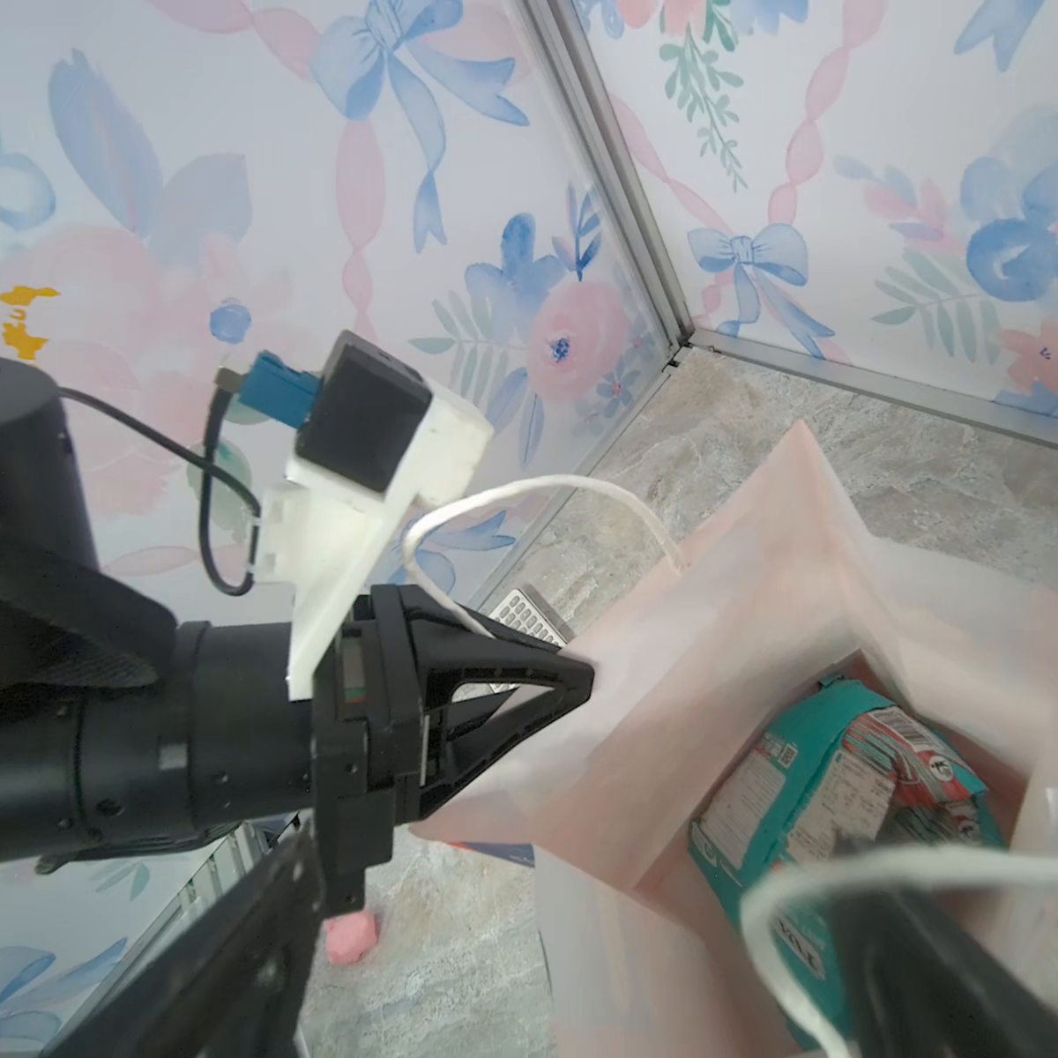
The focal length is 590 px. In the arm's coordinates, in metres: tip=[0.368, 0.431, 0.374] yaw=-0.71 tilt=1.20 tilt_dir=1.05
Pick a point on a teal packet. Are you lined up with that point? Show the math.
Teal packet: at (846, 769)
Going straight down, the gripper lands at: (840, 1000)
Error right in the image ≈ 0.040 m
Error up in the image ≈ 0.084 m
Image right, in the arm's axes = (cos(yaw), sin(yaw)) = (cos(-0.71), sin(-0.71)) = (0.758, -0.652)
Image up, in the arm's axes = (-sin(yaw), cos(yaw)) = (0.652, 0.758)
Move = error right × image right + error up × image up = 0.040 × (0.758, -0.652) + 0.084 × (0.652, 0.758) = (0.085, 0.038) m
Target = tip + move = (0.368, 0.431) + (0.085, 0.038) = (0.453, 0.469) m
Distance to move = √(0.085² + 0.038²) = 0.093 m
Lined up (within 0.02 m)? 0.093 ≥ 0.02, so no
